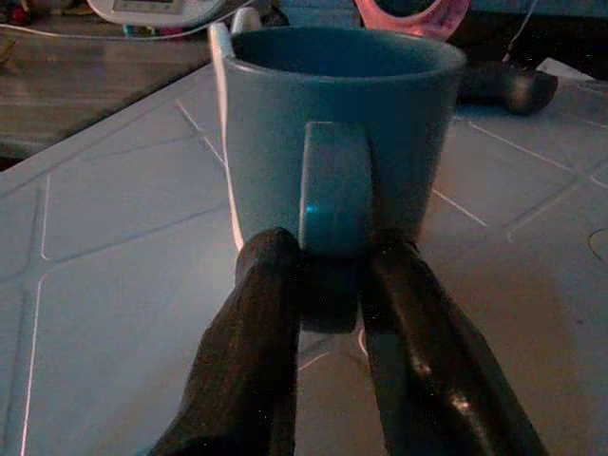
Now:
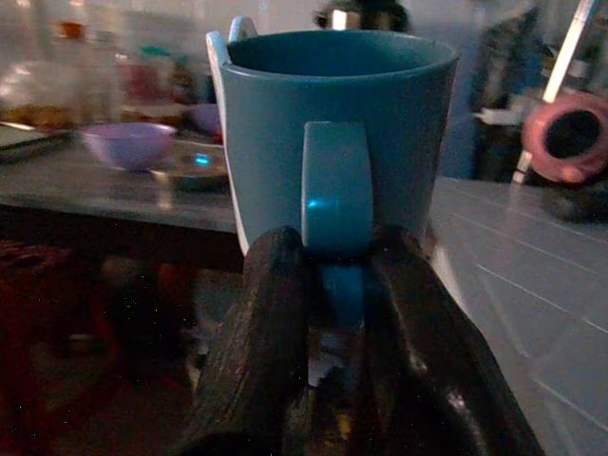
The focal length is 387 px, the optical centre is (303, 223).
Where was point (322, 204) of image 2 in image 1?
moved
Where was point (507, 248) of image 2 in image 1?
hidden
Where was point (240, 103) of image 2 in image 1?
on the gripper
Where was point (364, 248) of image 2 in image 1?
on the gripper
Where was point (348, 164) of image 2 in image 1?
moved
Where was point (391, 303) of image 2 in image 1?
on the gripper
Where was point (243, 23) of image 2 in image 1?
moved
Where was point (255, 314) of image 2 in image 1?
on the gripper
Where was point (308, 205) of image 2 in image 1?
moved
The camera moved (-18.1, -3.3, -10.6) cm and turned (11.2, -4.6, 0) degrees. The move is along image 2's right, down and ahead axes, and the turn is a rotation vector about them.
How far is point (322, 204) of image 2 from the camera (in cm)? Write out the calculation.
In image 1: it moved, so can't triangulate
Depth ≈ 8.0 cm
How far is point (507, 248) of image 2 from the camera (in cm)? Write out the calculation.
In image 1: hidden, so can't triangulate
Depth ≈ 47.0 cm
